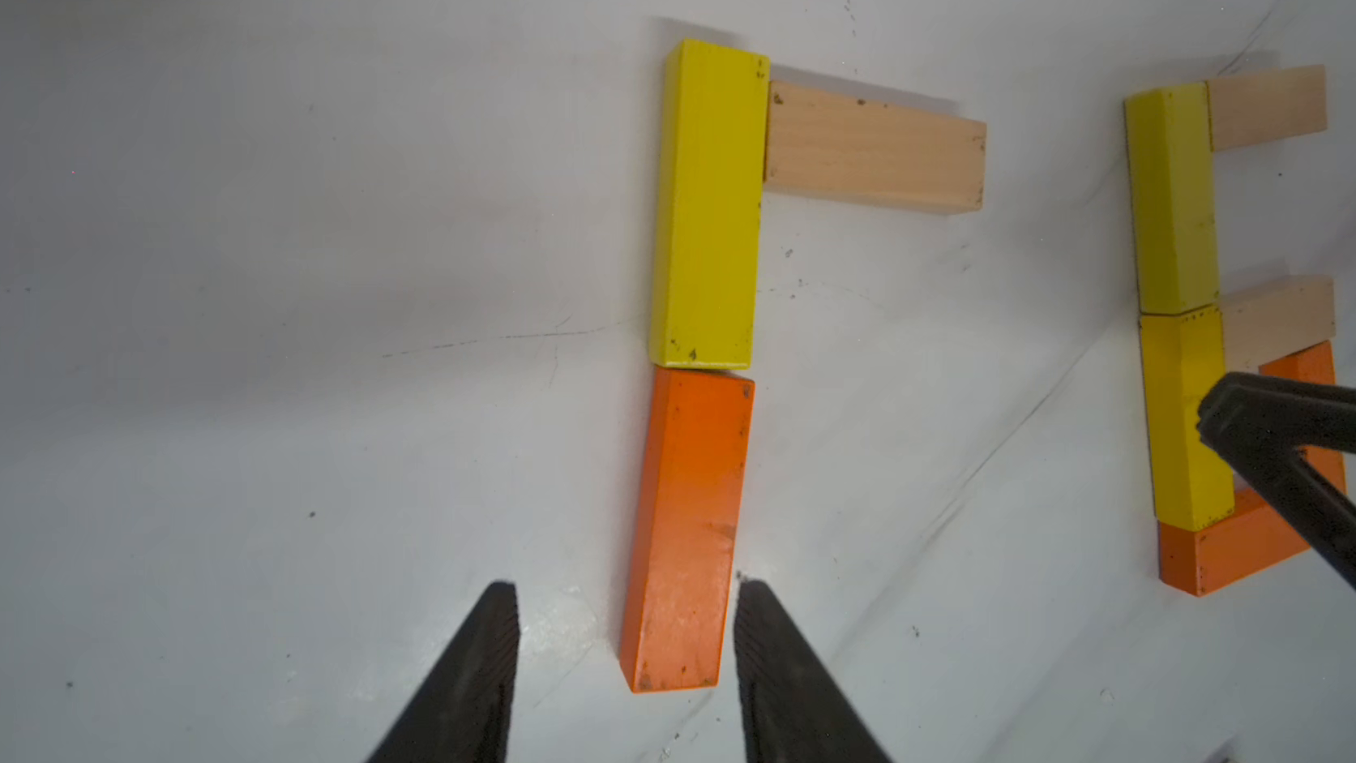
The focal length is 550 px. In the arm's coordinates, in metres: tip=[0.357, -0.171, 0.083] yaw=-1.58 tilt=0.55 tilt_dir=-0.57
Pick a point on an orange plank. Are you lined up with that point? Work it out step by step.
Orange plank: at (689, 533)
Going straight down, the gripper lands at: (554, 486)
Gap right in the picture ≈ 0.038 m
Gap up in the picture ≈ -0.013 m
Picture right, in the arm's axes = (cos(yaw), sin(yaw)) = (cos(-1.58), sin(-1.58)) = (-0.009, -1.000)
Picture up, in the arm's axes = (-sin(yaw), cos(yaw)) = (1.000, -0.009)
Move = gap right * picture right + gap up * picture up = 0.038 * (-0.009, -1.000) + (-0.013) * (1.000, -0.009) = (-0.013, -0.038) m
Goal = tip + move = (0.357, -0.171) + (-0.013, -0.038) = (0.344, -0.209) m
Length of the move = sqrt((-0.013)^2 + (-0.038)^2) = 0.040 m
Lined up (within 0.02 m)? 0.040 >= 0.02, so no
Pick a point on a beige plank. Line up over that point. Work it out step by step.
Beige plank: at (871, 150)
Going straight down, the gripper lands at: (554, 486)
Gap right in the picture ≈ 0.101 m
Gap up in the picture ≈ 0.098 m
Picture right, in the arm's axes = (cos(yaw), sin(yaw)) = (cos(-1.58), sin(-1.58)) = (-0.009, -1.000)
Picture up, in the arm's axes = (-sin(yaw), cos(yaw)) = (1.000, -0.009)
Move = gap right * picture right + gap up * picture up = 0.101 * (-0.009, -1.000) + 0.098 * (1.000, -0.009) = (0.097, -0.102) m
Goal = tip + move = (0.357, -0.171) + (0.097, -0.102) = (0.454, -0.273) m
Length of the move = sqrt(0.097^2 + (-0.102)^2) = 0.141 m
Lined up before the move (within 0.02 m)? 0.141 >= 0.02, so no
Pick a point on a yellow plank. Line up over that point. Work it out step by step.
Yellow plank: at (707, 205)
Going straight down, the gripper lands at: (554, 486)
Gap right in the picture ≈ 0.042 m
Gap up in the picture ≈ 0.077 m
Picture right, in the arm's axes = (cos(yaw), sin(yaw)) = (cos(-1.58), sin(-1.58)) = (-0.009, -1.000)
Picture up, in the arm's axes = (-sin(yaw), cos(yaw)) = (1.000, -0.009)
Move = gap right * picture right + gap up * picture up = 0.042 * (-0.009, -1.000) + 0.077 * (1.000, -0.009) = (0.077, -0.043) m
Goal = tip + move = (0.357, -0.171) + (0.077, -0.043) = (0.434, -0.214) m
Length of the move = sqrt(0.077^2 + (-0.043)^2) = 0.088 m
Lined up before the move (within 0.02 m)? 0.088 >= 0.02, so no
